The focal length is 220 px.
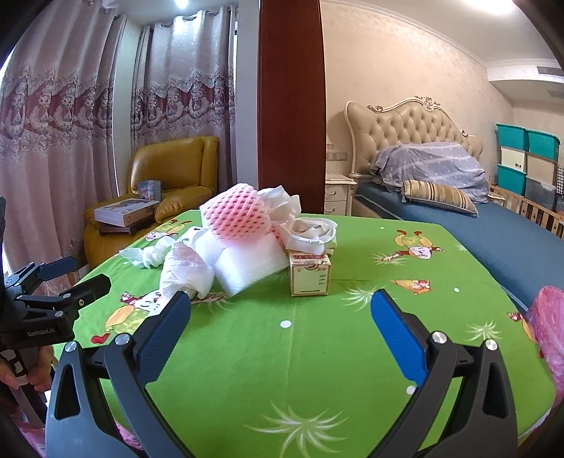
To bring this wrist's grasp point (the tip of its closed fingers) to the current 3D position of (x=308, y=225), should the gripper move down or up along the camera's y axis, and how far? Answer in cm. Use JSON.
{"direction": "up", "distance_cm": 4.6}

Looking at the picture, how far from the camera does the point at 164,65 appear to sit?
4.661 ft

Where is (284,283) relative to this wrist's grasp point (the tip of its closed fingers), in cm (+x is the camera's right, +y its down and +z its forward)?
(0.3, 4.1, 19.1)

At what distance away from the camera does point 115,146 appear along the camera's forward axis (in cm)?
137.8

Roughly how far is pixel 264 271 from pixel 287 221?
7.6 centimetres

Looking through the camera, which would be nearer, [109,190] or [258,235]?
[258,235]

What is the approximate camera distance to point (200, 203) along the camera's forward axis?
132.0 centimetres

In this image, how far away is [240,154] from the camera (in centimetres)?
161.1

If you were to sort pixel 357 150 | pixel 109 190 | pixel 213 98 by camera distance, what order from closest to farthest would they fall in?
1. pixel 109 190
2. pixel 213 98
3. pixel 357 150

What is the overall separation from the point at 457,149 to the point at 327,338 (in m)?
2.256

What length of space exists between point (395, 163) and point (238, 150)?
1268mm

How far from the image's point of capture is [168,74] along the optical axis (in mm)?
1474

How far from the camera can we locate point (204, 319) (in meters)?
0.249

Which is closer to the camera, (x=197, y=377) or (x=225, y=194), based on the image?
(x=197, y=377)

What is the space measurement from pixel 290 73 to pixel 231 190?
0.731 meters

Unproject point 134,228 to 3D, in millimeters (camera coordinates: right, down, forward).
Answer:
(-865, -24, 1066)

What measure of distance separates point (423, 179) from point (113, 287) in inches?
76.32

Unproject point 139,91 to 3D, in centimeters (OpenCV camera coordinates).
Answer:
(-141.0, -139.7, 145.9)

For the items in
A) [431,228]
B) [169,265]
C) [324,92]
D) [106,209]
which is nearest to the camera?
[169,265]

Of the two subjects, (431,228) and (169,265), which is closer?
(169,265)

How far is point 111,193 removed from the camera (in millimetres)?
1402

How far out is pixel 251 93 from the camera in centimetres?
142.8

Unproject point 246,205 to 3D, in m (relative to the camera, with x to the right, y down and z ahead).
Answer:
(-0.042, -0.032, 0.260)

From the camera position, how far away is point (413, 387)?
0.141 m

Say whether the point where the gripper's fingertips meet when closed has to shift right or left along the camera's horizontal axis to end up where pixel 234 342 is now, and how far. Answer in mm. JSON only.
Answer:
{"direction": "left", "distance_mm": 54}

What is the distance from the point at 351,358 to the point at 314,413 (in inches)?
2.92

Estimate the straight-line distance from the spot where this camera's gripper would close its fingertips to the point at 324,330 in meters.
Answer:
0.138
